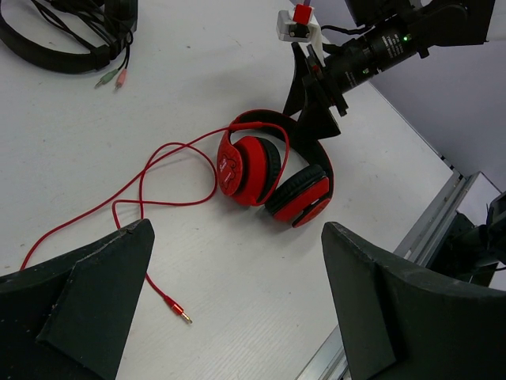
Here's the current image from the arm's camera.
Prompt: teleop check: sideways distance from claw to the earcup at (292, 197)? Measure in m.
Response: I need to move sideways to line up with the earcup at (292, 197), and the move is 0.059 m right.

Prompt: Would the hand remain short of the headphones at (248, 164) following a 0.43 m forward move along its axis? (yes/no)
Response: No.

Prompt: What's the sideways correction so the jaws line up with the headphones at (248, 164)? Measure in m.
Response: In the left-right direction, the headphones at (248, 164) are displaced from the claw by 0.006 m right.

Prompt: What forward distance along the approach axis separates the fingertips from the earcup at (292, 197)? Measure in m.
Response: The remaining forward travel before the fingers are even with the earcup at (292, 197) is 0.149 m.

